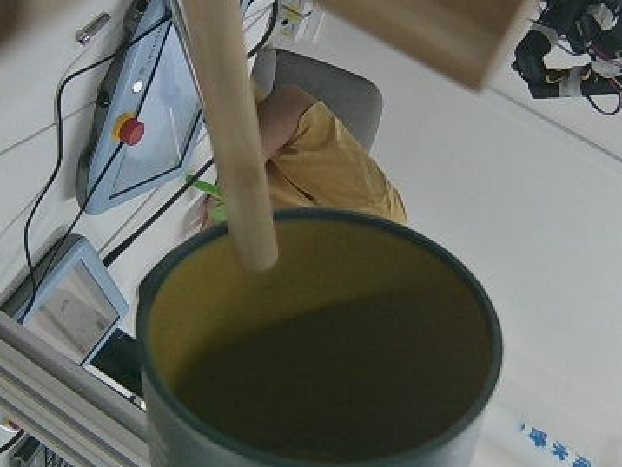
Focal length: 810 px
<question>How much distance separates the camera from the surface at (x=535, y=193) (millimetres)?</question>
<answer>~2514 mm</answer>
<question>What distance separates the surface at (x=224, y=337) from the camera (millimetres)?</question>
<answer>~194 mm</answer>
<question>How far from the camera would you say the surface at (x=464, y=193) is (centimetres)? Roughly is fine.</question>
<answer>~262 cm</answer>
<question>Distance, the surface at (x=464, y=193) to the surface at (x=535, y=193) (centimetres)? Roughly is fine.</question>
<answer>~23 cm</answer>
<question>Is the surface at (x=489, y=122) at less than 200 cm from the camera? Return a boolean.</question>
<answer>false</answer>
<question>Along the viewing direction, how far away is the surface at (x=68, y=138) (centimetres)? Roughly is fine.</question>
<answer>~85 cm</answer>
